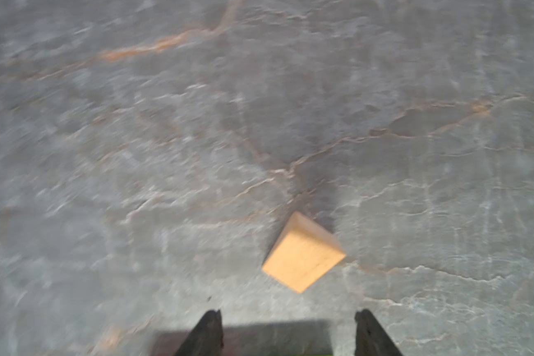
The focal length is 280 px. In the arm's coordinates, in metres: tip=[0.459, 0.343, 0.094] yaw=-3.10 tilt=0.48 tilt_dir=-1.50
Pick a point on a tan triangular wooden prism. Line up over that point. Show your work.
Tan triangular wooden prism: pixel (306, 252)
Spot straight below the gripper: (287, 268)
Error right in the image ≈ 0.010 m
Error up in the image ≈ 0.011 m
Image right, in the arm's axes = (cos(yaw), sin(yaw)) = (cos(-3.10), sin(-3.10)) = (-0.999, -0.042)
Image up, in the arm's axes = (-sin(yaw), cos(yaw)) = (0.042, -0.999)
Move = error right × image right + error up × image up = 0.010 × (-0.999, -0.042) + 0.011 × (0.042, -0.999) = (-0.010, -0.011) m
New position = tip + move = (0.459, 0.343) + (-0.010, -0.011) = (0.449, 0.332) m
Length of the move = √((-0.010)² + (-0.011)²) = 0.015 m
Lined up before moving (within 0.02 m)? 0.015 < 0.02, so yes
